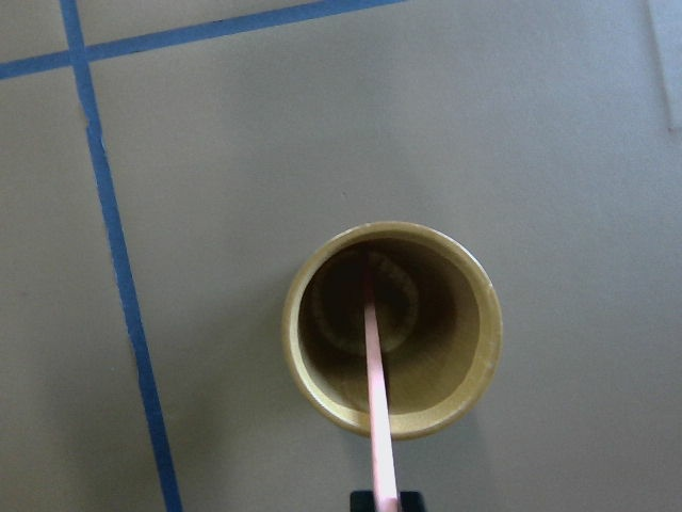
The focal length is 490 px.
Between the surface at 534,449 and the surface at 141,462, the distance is 248 mm.
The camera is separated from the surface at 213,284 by 309 mm.
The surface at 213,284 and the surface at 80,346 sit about 90 mm from each other.
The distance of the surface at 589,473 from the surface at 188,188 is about 316 mm.
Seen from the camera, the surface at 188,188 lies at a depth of 310 mm.
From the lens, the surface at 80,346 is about 304 mm away.
